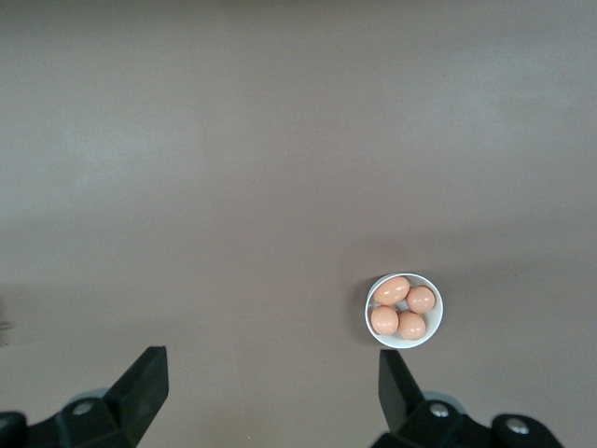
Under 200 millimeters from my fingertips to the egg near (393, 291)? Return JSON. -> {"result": false}
